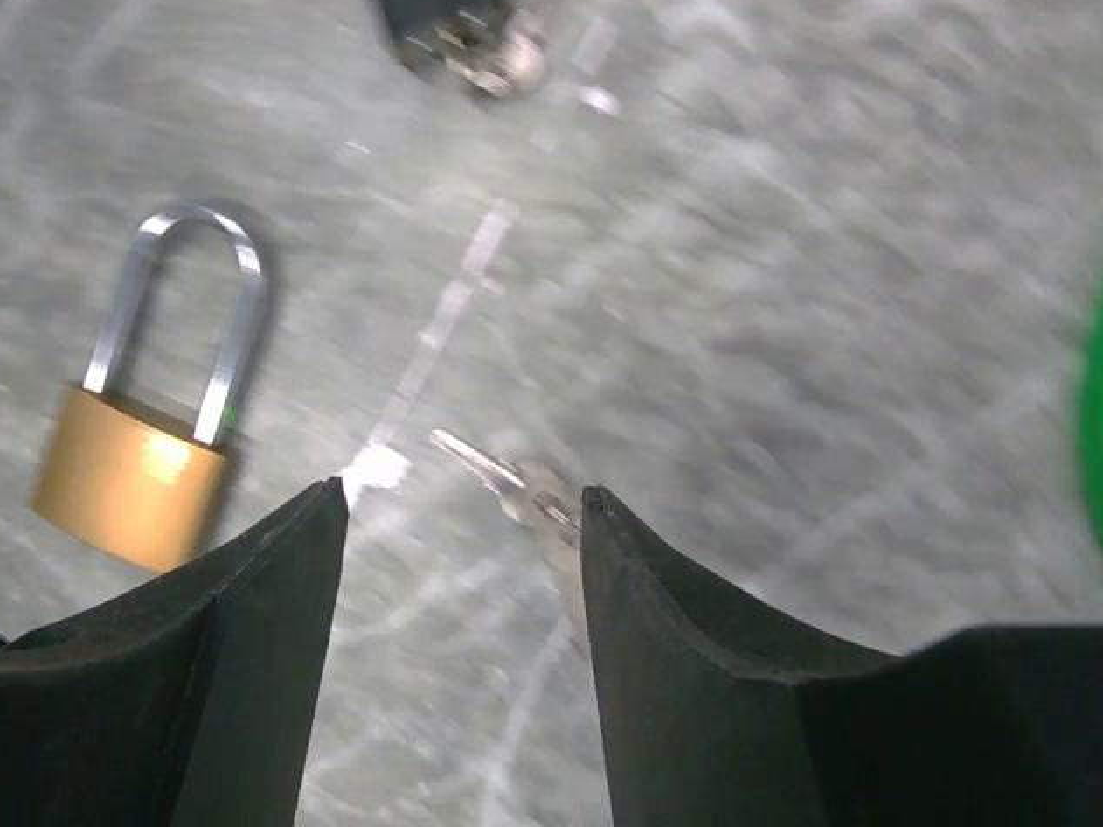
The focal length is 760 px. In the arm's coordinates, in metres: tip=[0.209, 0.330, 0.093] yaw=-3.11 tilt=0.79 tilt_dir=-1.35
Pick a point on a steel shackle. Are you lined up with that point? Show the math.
Steel shackle: at (235, 355)
Where the gripper would land if it went straight down: (521, 438)
Error right in the image ≈ -0.089 m
Error up in the image ≈ 0.025 m
Image right, in the arm's axes = (cos(yaw), sin(yaw)) = (cos(-3.11), sin(-3.11)) = (-1.000, -0.032)
Image up, in the arm's axes = (-sin(yaw), cos(yaw)) = (0.032, -1.000)
Move = error right × image right + error up × image up = -0.089 × (-1.000, -0.032) + 0.025 × (0.032, -1.000) = (0.090, -0.022) m
Target = tip + move = (0.209, 0.330) + (0.090, -0.022) = (0.299, 0.308) m
Distance to move = √(0.090² + (-0.022)²) = 0.093 m
Lined up (within 0.02 m)? 0.093 ≥ 0.02, so no
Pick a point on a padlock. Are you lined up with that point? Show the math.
Padlock: at (131, 476)
Where the gripper would land if it went straight down: (521, 438)
Error right in the image ≈ -0.118 m
Error up in the image ≈ -0.012 m
Image right, in the arm's axes = (cos(yaw), sin(yaw)) = (cos(-3.11), sin(-3.11)) = (-1.000, -0.032)
Image up, in the arm's axes = (-sin(yaw), cos(yaw)) = (0.032, -1.000)
Move = error right × image right + error up × image up = -0.118 × (-1.000, -0.032) + (-0.012) × (0.032, -1.000) = (0.118, 0.016) m
Target = tip + move = (0.209, 0.330) + (0.118, 0.016) = (0.327, 0.346) m
Distance to move = √(0.118² + 0.016²) = 0.119 m
Lined up (within 0.02 m)? 0.119 ≥ 0.02, so no
